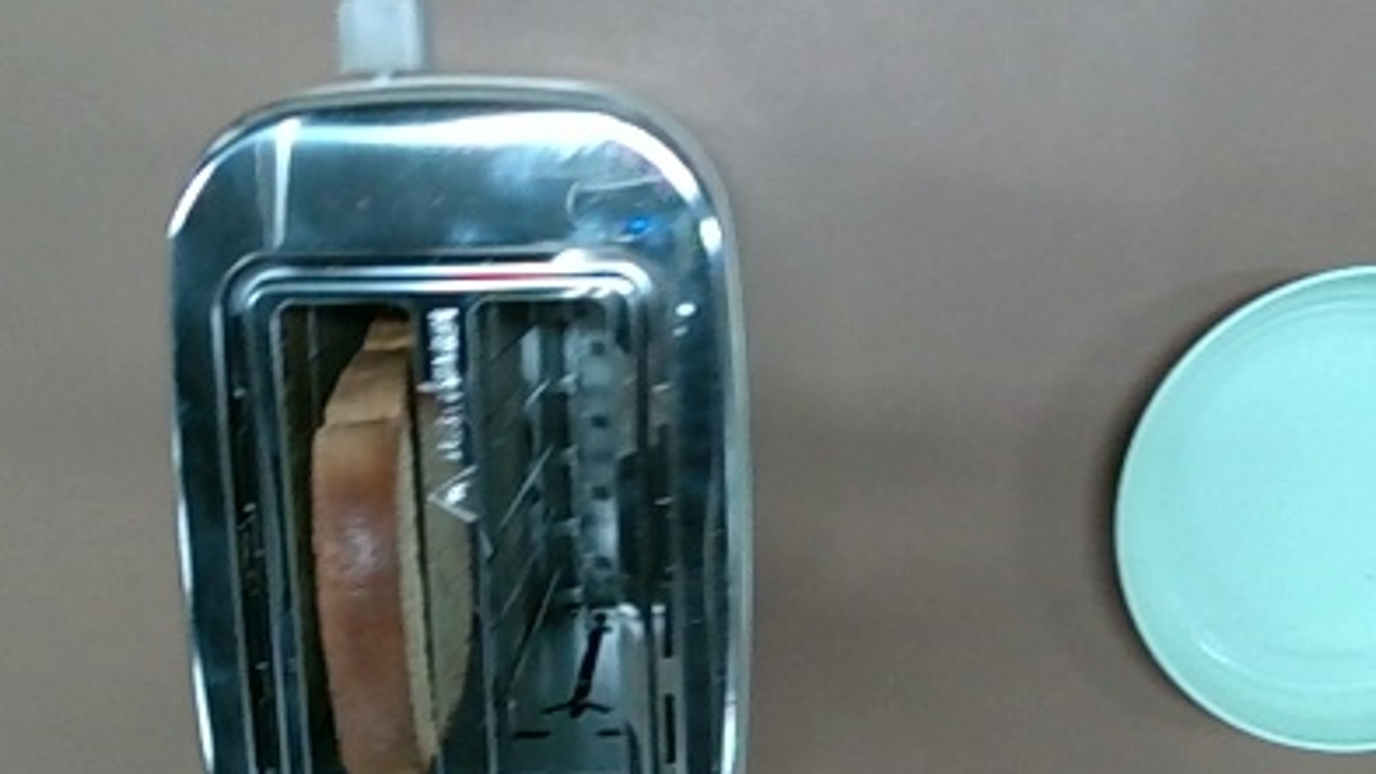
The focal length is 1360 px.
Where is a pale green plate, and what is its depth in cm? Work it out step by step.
Position in the image: (1370, 474)
Endpoints: (1367, 267), (1367, 747)
Size in the image = 747 - 267 = 480 px
Real size ≈ 19.8 cm
Depth = focal length · real size / size in the image = 1360 · 19.8 / 480 = 56.1 cm
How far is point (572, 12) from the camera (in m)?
0.522
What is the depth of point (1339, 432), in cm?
54.4
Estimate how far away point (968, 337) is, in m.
0.544
